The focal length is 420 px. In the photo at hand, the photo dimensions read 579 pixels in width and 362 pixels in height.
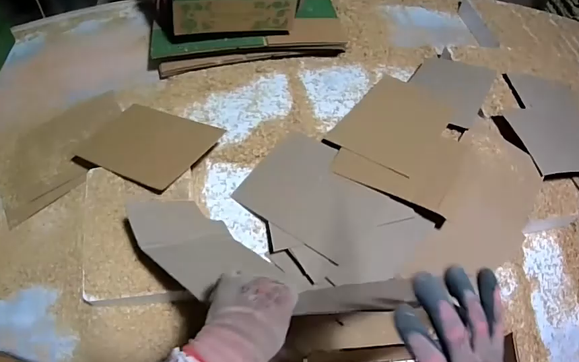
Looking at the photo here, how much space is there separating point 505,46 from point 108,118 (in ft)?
3.422

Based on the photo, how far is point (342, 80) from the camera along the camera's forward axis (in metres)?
0.948

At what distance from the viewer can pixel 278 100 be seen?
0.894 meters

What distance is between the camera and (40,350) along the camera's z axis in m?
0.568

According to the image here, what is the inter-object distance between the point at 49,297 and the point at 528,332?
35.35 inches

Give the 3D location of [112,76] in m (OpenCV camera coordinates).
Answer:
(-0.424, -0.268, 0.932)

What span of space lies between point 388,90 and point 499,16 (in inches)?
22.52

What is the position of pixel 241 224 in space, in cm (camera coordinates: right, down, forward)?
(-8.5, 7.6, 72.6)

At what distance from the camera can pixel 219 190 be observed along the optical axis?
76.2cm

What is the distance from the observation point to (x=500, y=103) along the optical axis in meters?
0.869

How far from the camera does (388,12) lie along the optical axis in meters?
1.130

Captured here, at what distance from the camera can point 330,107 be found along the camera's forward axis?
2.956 ft

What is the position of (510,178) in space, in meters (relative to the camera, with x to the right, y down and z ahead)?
(0.416, -0.018, 0.705)

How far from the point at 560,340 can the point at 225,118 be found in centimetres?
83.9

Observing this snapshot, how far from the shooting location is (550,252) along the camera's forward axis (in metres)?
0.773

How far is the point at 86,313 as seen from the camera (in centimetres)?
57.9
